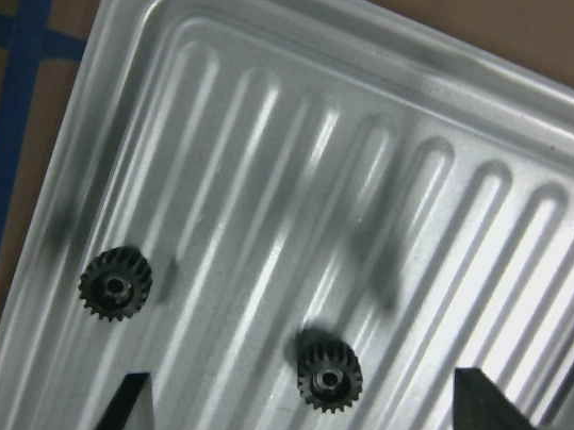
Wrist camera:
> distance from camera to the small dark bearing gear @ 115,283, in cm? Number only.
15.8
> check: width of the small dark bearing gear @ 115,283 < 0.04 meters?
Yep.
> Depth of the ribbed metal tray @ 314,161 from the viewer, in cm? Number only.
15.9
